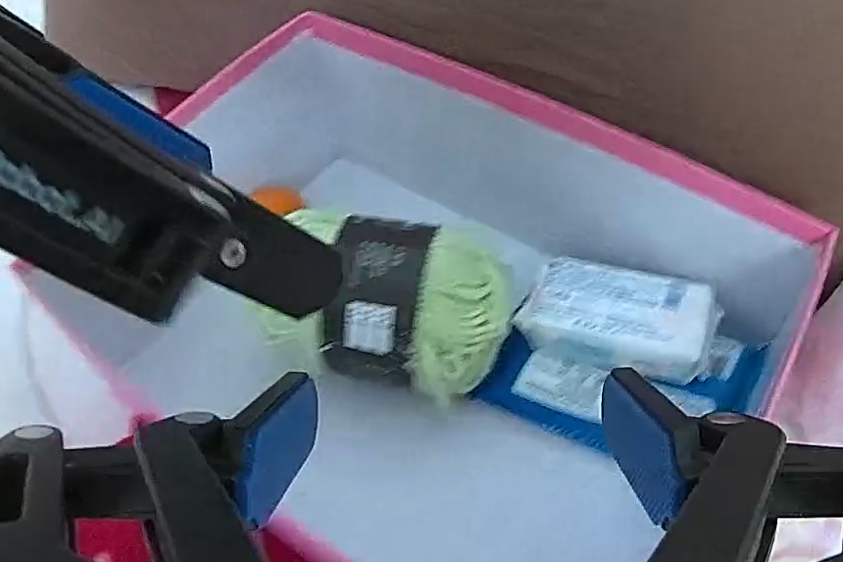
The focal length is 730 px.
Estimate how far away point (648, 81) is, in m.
0.308
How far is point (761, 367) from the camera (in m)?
0.315
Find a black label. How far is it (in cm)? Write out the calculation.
Position in the image: (368, 324)
Edge pixels: (362, 378), (388, 220)
Span in pixels = sqrt((388 - 362)^2 + (378 - 220)^2) = 160 px
Actual span ≈ 7.1 cm
Distance = focal length * actual span / span in pixels = 730 * 7.1 / 160 = 32.4 cm
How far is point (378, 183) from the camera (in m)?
0.435
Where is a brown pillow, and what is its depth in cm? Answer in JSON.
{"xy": [787, 10], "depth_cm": 26.3}
